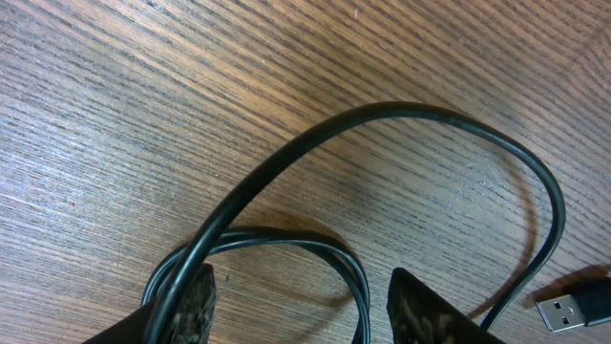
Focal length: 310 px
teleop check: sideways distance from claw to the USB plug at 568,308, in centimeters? From here, 11.0 centimeters right.
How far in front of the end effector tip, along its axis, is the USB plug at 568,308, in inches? Around 0.8 inches to go.
